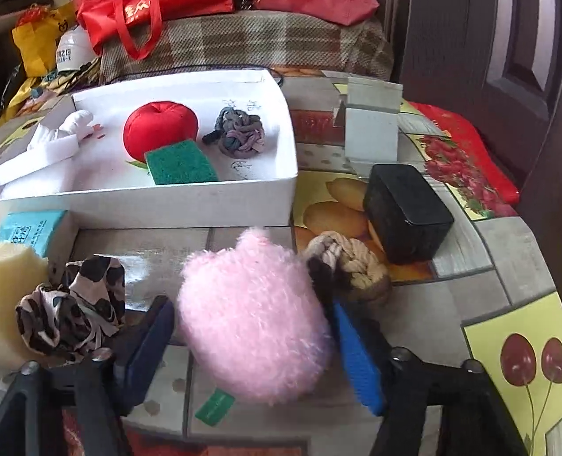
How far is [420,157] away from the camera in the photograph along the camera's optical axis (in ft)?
0.872

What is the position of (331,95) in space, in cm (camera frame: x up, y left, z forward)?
(19.8, -8.0, 37.1)

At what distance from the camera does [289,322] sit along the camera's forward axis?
9.1cm

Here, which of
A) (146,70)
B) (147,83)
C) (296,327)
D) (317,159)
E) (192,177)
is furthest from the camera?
(146,70)

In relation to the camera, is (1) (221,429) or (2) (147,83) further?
(2) (147,83)

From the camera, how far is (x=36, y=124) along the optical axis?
0.729 feet

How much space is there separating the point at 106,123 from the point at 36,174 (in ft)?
0.474

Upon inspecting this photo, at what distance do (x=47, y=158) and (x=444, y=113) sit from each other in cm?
76.2

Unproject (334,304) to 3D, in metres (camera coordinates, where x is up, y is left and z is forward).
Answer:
(-0.032, -0.023, 0.110)

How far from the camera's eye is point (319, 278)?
0.443 feet

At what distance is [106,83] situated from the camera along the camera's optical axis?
0.544m

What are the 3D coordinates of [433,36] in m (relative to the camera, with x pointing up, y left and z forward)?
(0.456, -0.386, 0.463)

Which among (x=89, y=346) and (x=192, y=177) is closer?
(x=89, y=346)

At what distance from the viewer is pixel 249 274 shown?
0.328ft

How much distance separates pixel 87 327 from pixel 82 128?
0.262 m

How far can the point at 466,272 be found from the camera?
162 mm

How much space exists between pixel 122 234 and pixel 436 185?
0.271 m

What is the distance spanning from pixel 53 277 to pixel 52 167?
12.0 cm

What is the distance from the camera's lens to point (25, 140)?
0.204m

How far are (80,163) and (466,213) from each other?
14.75 inches

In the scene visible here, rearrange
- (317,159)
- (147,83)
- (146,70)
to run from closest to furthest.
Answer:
(317,159) < (147,83) < (146,70)

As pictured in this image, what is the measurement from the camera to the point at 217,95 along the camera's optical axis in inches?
13.01

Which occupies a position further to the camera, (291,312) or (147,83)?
(147,83)
